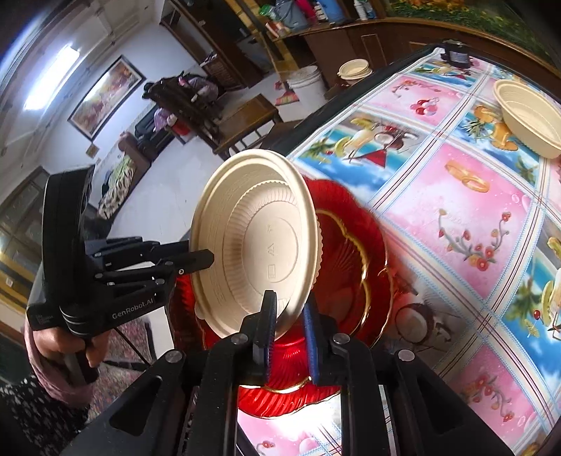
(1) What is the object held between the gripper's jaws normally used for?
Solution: It is normally used for holding or serving food.
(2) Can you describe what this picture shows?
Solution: A black gripper holds a cream bowl over shiny red dishes on a table with a colourful patterned cover, with a living space in the background.
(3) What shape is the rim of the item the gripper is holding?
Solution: Round
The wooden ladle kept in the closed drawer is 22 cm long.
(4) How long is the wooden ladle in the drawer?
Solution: 22 cm
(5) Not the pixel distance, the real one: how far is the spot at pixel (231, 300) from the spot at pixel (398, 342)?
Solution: 14.7 centimeters
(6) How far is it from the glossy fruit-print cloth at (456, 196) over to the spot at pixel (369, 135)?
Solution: 13.7 centimeters
